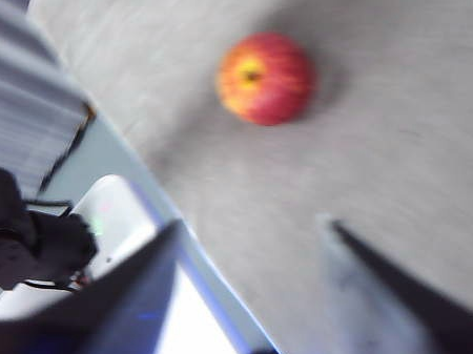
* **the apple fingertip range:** 0.232 m
